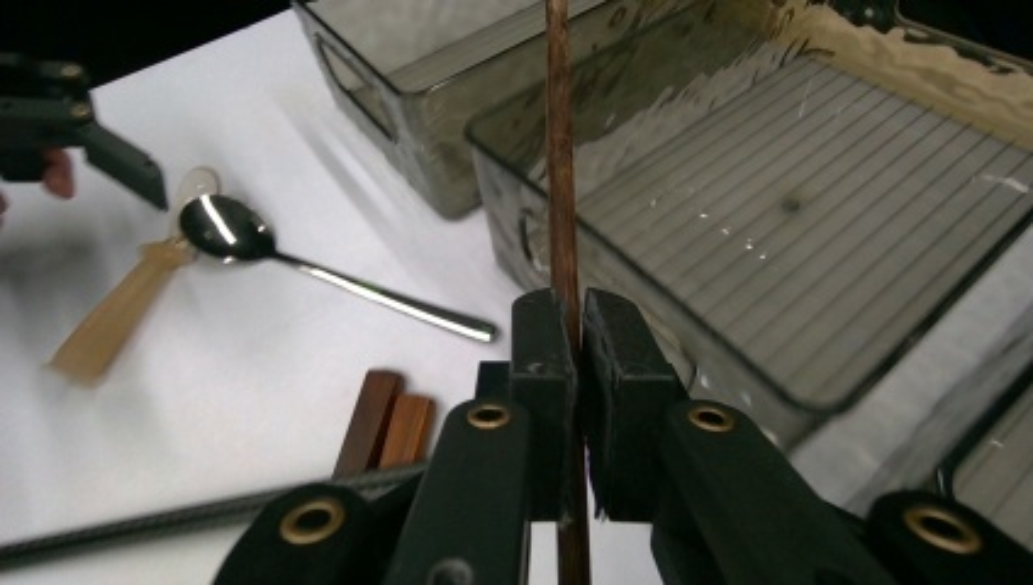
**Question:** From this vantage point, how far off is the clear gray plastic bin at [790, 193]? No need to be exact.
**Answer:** 26 cm.

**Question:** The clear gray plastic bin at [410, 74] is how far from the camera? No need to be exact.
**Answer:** That's 36 cm.

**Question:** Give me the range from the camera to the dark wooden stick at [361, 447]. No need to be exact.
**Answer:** 20 cm from the camera.

